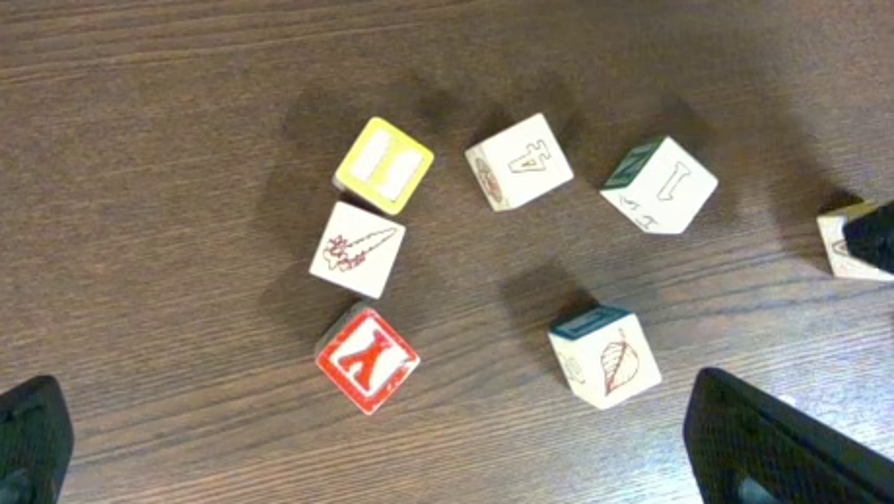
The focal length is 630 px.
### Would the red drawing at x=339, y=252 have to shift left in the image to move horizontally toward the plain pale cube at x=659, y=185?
No

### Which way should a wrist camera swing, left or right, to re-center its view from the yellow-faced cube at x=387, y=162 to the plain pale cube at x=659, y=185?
Right

